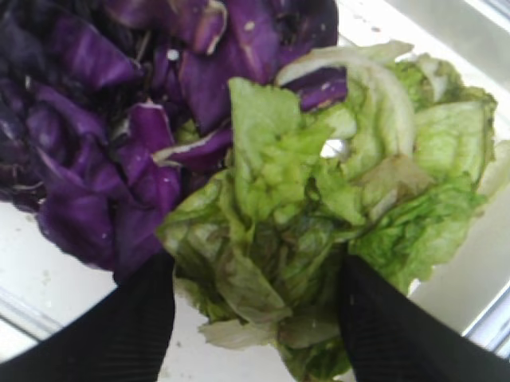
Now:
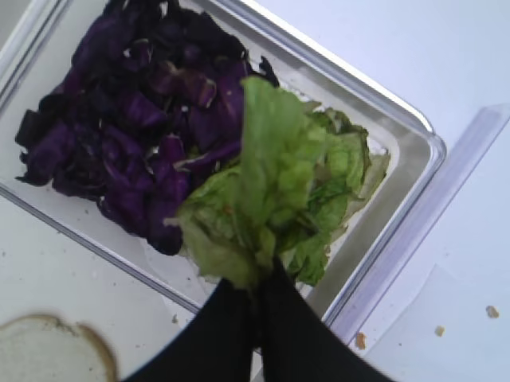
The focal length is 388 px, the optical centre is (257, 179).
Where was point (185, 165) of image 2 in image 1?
[172, 156]
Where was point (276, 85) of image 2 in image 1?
[334, 13]
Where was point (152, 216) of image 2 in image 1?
[122, 235]
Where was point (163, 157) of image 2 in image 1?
[137, 140]
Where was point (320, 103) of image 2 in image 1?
[410, 46]
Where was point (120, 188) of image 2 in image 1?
[69, 189]
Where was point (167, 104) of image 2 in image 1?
[142, 46]
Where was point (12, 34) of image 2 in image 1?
out of view
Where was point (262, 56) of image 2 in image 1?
out of view
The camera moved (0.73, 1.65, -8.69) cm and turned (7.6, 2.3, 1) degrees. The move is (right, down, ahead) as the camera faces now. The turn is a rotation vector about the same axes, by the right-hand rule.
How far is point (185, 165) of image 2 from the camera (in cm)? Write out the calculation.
Match in image 1: (172, 156)
Lens distortion: small
Without the rotation = (172, 156) rotated by (-7.6, -2.3, -1) degrees = (155, 209)
Disparity in y = 209 - 165 = 44 px
Pixels from centre = 209 - 179 = 30 px
Depth = (focal length * move down - pixels from centre * move ahead) / disparity = (388 * 1.65 - 30 * (-8.69)) / 44 = (640.2 - (-260.7)) / 44 = 900.9 / 44 = 20.5 cm
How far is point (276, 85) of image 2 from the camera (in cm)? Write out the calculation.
Match in image 1: (334, 13)
Lens distortion: small
Without the rotation = (334, 13) rotated by (-7.6, -2.3, -1) degrees = (312, 71)
Disparity in x = 312 - 276 = 36 px
Pixels from centre = 312 - 257 = 55 px
Depth = (focal length * move right - pixels from centre * move ahead) / disparity = (388 * 0.73 - 55 * (-8.69)) / 36 = (283.24 - (-477.95)) / 36 = 761.19 / 36 = 21.1 cm
